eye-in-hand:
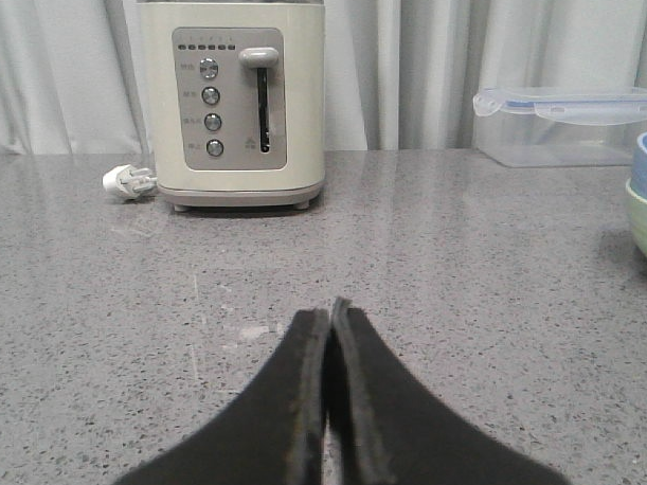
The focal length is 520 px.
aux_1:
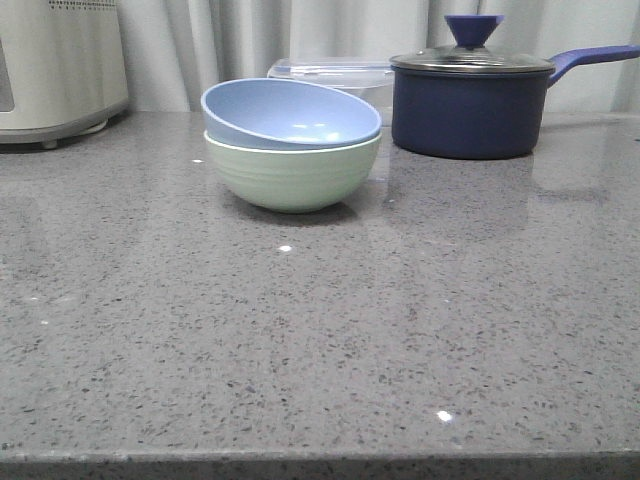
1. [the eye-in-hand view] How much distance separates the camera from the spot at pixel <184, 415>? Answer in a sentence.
The spot at pixel <184, 415> has a depth from the camera of 23.1 centimetres.
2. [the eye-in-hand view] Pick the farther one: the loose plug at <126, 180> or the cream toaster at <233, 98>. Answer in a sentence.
Comparing the cream toaster at <233, 98> and the loose plug at <126, 180>, the more distant object is the loose plug.
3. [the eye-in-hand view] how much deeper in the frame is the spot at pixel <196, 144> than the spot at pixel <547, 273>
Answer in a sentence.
Taking the spot at pixel <547, 273> as the reference, the spot at pixel <196, 144> is farther away by 6.5 centimetres.
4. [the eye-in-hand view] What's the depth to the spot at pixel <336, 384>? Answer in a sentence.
The camera is separated from the spot at pixel <336, 384> by 9.8 centimetres.
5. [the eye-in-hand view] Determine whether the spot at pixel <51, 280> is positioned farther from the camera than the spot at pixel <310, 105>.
No.
